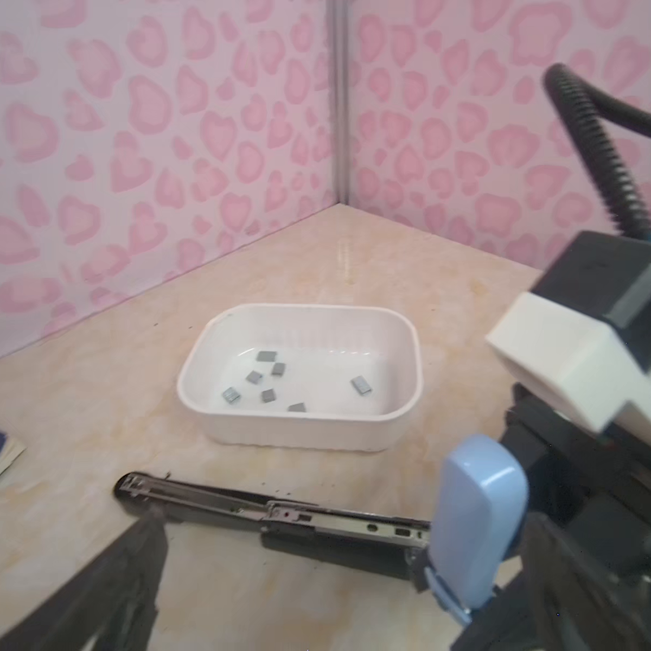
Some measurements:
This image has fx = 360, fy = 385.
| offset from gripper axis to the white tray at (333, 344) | 0.3 cm to the left; 14.8 cm down |
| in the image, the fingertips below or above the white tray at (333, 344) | below |
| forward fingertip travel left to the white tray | 35.3 cm |
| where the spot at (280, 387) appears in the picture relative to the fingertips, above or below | above |
